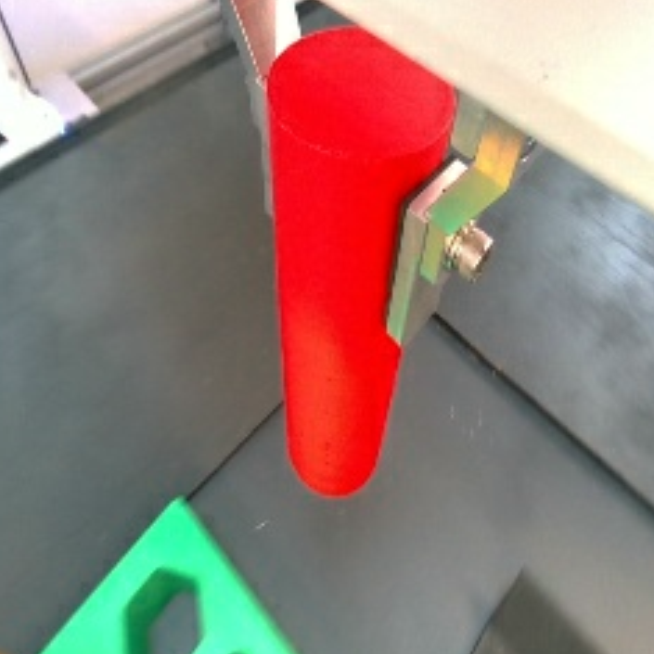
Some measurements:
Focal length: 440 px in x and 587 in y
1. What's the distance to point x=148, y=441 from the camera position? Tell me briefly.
About 32.4 centimetres from the camera.
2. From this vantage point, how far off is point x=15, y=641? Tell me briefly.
Somewhere near 27.9 centimetres.
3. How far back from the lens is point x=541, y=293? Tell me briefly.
Maybe 38.8 centimetres.
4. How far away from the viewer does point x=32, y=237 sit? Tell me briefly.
Depth: 28.2 centimetres.
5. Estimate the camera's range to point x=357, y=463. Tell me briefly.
Around 21.0 centimetres.
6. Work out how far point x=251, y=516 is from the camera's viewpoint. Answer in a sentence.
I'd estimate 34.2 centimetres.
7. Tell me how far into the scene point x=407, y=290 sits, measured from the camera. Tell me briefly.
Maybe 12.8 centimetres.
